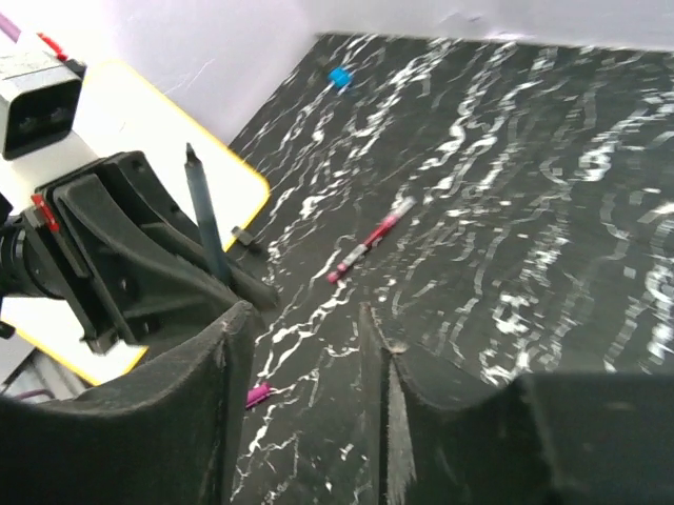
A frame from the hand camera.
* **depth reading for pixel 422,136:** 62.0 centimetres
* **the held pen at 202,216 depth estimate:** 22.2 centimetres
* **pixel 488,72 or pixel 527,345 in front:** Pixel 527,345
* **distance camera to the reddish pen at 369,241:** 55.3 centimetres
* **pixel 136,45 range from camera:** 67.9 centimetres
